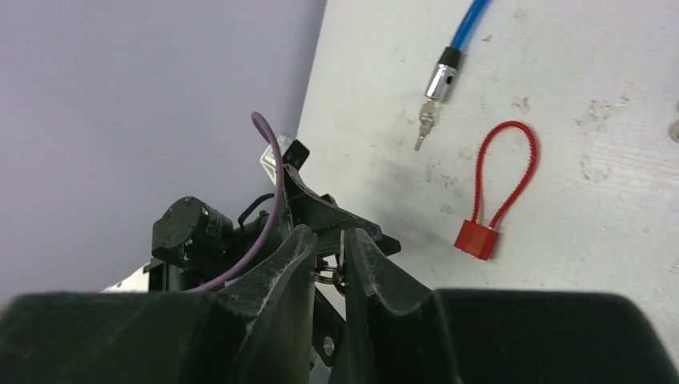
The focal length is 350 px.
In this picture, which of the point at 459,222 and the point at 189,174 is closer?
the point at 459,222

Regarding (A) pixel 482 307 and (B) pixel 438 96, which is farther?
(B) pixel 438 96

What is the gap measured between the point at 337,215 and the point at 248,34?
54.9 cm

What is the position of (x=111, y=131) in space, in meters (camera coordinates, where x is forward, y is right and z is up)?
(0.645, -0.422, 0.112)

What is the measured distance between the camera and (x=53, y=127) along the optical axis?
1.974ft

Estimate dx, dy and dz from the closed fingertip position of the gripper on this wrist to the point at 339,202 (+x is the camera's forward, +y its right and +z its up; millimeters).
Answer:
(450, 7, 0)

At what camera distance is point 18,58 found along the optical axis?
55.6cm

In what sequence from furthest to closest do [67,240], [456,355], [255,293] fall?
[67,240] → [255,293] → [456,355]

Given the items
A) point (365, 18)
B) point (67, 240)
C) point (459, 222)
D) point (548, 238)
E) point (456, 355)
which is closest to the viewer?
point (456, 355)

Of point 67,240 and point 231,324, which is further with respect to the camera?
point 67,240

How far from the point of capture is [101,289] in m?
0.713

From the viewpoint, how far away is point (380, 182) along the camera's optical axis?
507 millimetres

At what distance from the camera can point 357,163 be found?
0.565m

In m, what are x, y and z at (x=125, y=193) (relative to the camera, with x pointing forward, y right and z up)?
(0.685, -0.421, -0.004)

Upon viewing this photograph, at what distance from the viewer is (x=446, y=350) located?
0.031m

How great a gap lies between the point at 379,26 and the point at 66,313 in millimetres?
600

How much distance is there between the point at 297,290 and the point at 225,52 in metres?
0.722

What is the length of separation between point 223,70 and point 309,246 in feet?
2.257

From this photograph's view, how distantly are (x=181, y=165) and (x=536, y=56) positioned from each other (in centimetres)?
65.2

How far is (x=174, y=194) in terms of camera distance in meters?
0.729

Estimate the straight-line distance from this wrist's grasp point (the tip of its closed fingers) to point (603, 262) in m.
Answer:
0.240

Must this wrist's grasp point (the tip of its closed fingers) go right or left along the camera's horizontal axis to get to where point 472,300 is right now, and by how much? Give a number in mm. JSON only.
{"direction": "right", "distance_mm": 16}

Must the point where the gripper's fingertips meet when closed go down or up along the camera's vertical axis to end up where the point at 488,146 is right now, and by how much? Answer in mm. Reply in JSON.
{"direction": "up", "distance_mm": 66}

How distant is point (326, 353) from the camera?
1.816 ft

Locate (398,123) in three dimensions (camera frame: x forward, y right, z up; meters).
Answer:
(0.490, 0.086, 0.096)

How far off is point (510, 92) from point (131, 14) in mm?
638

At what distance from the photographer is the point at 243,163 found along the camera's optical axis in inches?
30.87
